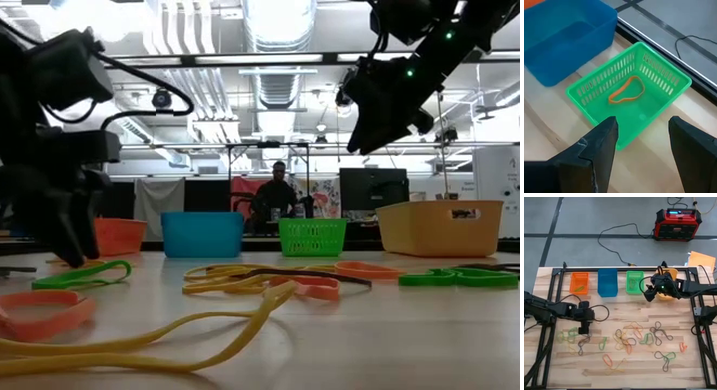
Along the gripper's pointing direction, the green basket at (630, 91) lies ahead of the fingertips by 7.6 inches.
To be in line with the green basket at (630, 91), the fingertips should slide 0.4 inches left.
